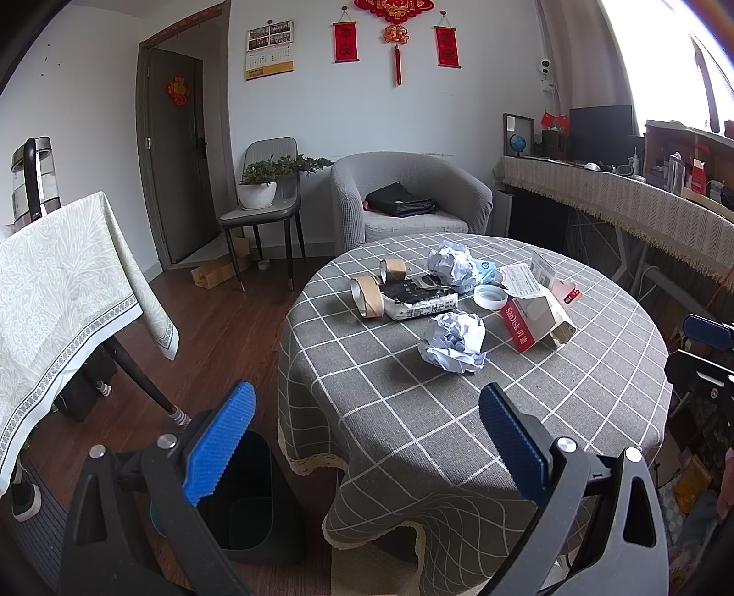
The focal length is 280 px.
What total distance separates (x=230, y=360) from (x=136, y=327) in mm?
810

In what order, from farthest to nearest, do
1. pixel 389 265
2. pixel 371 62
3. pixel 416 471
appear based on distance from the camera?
pixel 371 62 > pixel 389 265 > pixel 416 471

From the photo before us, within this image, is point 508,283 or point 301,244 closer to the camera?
point 508,283

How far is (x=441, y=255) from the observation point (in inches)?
11.50

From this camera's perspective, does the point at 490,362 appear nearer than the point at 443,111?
Yes

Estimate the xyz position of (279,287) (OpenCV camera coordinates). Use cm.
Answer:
(-47.0, -9.3, 150.9)

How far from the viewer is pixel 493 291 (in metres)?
0.311

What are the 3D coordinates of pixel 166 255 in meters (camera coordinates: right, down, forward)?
(-1.677, -0.410, 1.937)

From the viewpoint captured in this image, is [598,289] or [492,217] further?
[492,217]

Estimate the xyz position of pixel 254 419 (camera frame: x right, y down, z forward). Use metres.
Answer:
(-0.335, 0.350, 0.760)

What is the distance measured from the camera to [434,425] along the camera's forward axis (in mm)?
169

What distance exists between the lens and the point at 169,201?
188.8 centimetres

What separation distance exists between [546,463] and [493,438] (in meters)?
0.033

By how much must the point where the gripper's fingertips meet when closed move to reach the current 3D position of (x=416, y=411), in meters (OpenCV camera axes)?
(0.036, 0.039, 0.049)

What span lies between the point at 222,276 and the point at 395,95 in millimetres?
1542

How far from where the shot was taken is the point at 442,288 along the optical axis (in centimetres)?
28.3

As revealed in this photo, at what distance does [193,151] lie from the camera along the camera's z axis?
203.8cm

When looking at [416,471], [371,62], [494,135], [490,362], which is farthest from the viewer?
[494,135]

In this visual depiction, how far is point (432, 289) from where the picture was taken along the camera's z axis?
0.284 metres

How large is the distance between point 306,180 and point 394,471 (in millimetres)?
1717

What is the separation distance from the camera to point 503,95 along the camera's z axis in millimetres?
1270

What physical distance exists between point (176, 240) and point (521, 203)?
8.715ft

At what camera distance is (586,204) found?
813 mm

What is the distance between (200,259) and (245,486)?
6.719ft

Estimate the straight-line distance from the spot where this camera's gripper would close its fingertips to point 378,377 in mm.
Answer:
84

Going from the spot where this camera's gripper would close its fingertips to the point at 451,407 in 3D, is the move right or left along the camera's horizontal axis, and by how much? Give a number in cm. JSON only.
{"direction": "right", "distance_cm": 6.1}

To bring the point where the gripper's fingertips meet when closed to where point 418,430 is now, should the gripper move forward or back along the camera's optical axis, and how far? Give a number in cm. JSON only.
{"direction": "forward", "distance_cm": 3.6}
